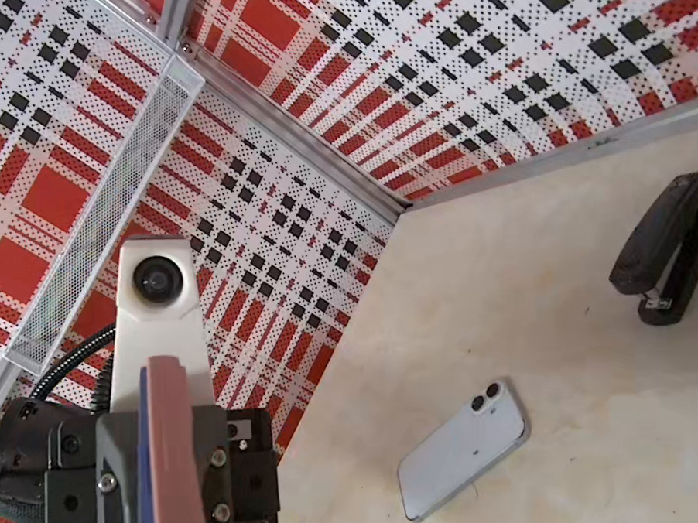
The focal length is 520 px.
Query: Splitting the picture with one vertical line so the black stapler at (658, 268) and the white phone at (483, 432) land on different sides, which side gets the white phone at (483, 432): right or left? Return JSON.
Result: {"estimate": "left"}
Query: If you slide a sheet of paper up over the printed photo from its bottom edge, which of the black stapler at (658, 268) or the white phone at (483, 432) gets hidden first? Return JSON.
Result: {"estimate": "the white phone"}
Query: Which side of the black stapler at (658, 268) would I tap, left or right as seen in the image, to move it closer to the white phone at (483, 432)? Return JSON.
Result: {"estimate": "right"}
